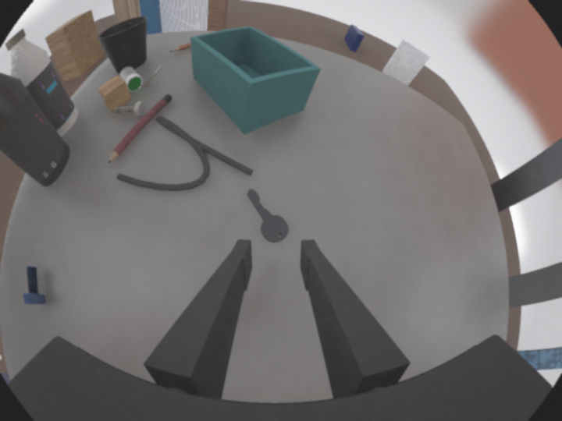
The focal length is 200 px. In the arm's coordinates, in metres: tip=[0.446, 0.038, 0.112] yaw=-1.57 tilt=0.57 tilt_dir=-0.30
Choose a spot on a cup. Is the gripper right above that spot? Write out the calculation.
Cup: pixel (130, 48)
Spot straight below the gripper: (264, 263)
Offset right in the picture ≈ -0.242 m
Offset up in the picture ≈ 0.295 m
Picture right, in the arm's axes = (cos(yaw), sin(yaw)) = (cos(-1.57), sin(-1.57)) = (0.001, -1.000)
Picture up, in the arm's axes = (-sin(yaw), cos(yaw)) = (1.000, 0.001)
Move = offset right · picture right + offset up · picture up = -0.242 · (0.001, -1.000) + 0.295 · (1.000, 0.001) = (0.295, 0.242) m
New position = tip + move = (0.446, 0.038) + (0.295, 0.242) = (0.741, 0.280) m
Distance to move = √(0.295² + 0.242²) = 0.382 m
Lined up (within 0.02 m)? 0.382 ≥ 0.02, so no
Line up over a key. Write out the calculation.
Key: pixel (269, 221)
Spot straight below the gripper: (264, 263)
Offset right in the picture ≈ 0.003 m
Offset up in the picture ≈ 0.037 m
Picture right, in the arm's axes = (cos(yaw), sin(yaw)) = (cos(-1.57), sin(-1.57)) = (0.001, -1.000)
Picture up, in the arm's axes = (-sin(yaw), cos(yaw)) = (1.000, 0.001)
Move = offset right · picture right + offset up · picture up = 0.003 · (0.001, -1.000) + 0.037 · (1.000, 0.001) = (0.037, -0.003) m
New position = tip + move = (0.446, 0.038) + (0.037, -0.003) = (0.483, 0.035) m
Distance to move = √(0.037² + (-0.003)²) = 0.037 m
Already lined up (within 0.02 m)? 0.037 ≥ 0.02, so no
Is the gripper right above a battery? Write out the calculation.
Battery: pixel (131, 79)
Spot straight below the gripper: (264, 263)
Offset right in the picture ≈ -0.207 m
Offset up in the picture ≈ 0.226 m
Picture right, in the arm's axes = (cos(yaw), sin(yaw)) = (cos(-1.57), sin(-1.57)) = (0.001, -1.000)
Picture up, in the arm's axes = (-sin(yaw), cos(yaw)) = (1.000, 0.001)
Move = offset right · picture right + offset up · picture up = -0.207 · (0.001, -1.000) + 0.226 · (1.000, 0.001) = (0.226, 0.207) m
New position = tip + move = (0.446, 0.038) + (0.226, 0.207) = (0.672, 0.245) m
Distance to move = √(0.226² + 0.207²) = 0.306 m
Lined up (within 0.02 m)? 0.306 ≥ 0.02, so no
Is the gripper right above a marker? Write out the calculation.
Marker: pixel (139, 126)
Spot straight below the gripper: (264, 263)
Offset right in the picture ≈ -0.156 m
Offset up in the picture ≈ 0.139 m
Picture right, in the arm's axes = (cos(yaw), sin(yaw)) = (cos(-1.57), sin(-1.57)) = (0.001, -1.000)
Picture up, in the arm's axes = (-sin(yaw), cos(yaw)) = (1.000, 0.001)
Move = offset right · picture right + offset up · picture up = -0.156 · (0.001, -1.000) + 0.139 · (1.000, 0.001) = (0.139, 0.156) m
New position = tip + move = (0.446, 0.038) + (0.139, 0.156) = (0.585, 0.194) m
Distance to move = √(0.139² + 0.156²) = 0.209 m
Lined up (within 0.02 m)? 0.209 ≥ 0.02, so no
